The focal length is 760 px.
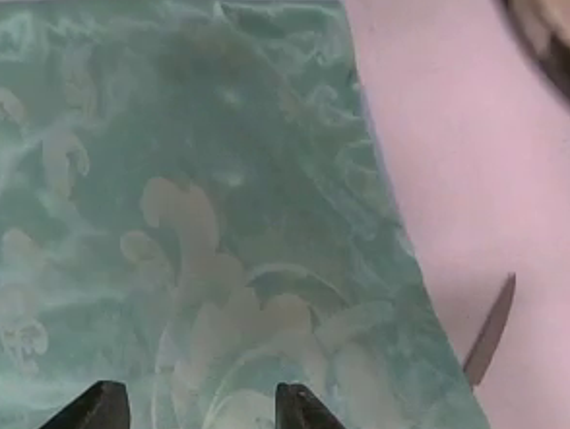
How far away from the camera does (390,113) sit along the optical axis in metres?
0.608

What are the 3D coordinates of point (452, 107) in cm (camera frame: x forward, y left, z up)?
(65.9, -13.8, 8.7)

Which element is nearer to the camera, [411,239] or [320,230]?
[320,230]

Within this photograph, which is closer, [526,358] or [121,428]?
[121,428]

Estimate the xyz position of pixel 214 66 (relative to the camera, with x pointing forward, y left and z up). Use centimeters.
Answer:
(50.8, 4.7, 9.5)

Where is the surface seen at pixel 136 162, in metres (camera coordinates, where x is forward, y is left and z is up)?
(0.453, 0.088, 0.031)

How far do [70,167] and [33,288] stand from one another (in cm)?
7.4

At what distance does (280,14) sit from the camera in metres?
0.557

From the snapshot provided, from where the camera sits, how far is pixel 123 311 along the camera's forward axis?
420mm

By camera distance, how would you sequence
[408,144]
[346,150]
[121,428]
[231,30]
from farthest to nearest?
[408,144], [346,150], [231,30], [121,428]

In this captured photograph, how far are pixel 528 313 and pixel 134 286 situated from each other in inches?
14.44

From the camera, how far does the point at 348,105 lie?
57.7cm

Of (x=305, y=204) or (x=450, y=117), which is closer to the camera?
(x=305, y=204)

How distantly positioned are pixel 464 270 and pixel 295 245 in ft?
0.560

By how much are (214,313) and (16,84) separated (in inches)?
6.79

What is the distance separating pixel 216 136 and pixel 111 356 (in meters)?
0.161

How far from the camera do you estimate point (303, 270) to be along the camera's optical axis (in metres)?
0.509

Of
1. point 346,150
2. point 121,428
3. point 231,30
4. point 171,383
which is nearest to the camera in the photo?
point 121,428

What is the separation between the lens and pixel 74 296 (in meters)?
0.405

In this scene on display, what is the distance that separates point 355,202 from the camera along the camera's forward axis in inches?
21.88

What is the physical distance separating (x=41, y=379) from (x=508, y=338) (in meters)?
0.393

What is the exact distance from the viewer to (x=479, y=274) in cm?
62.4

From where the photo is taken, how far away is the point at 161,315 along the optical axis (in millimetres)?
435
